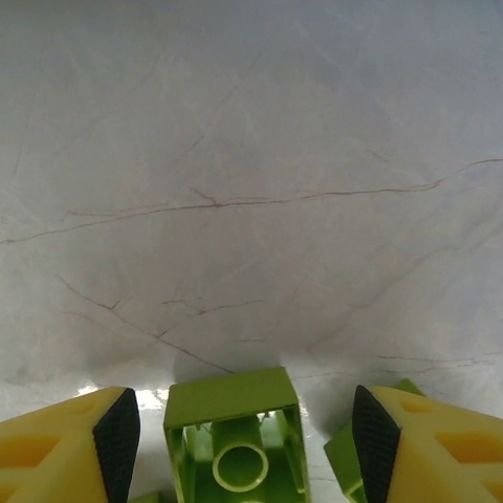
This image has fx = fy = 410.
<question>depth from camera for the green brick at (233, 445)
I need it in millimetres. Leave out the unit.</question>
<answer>96</answer>
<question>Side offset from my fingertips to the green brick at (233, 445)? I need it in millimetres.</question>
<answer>3 left</answer>
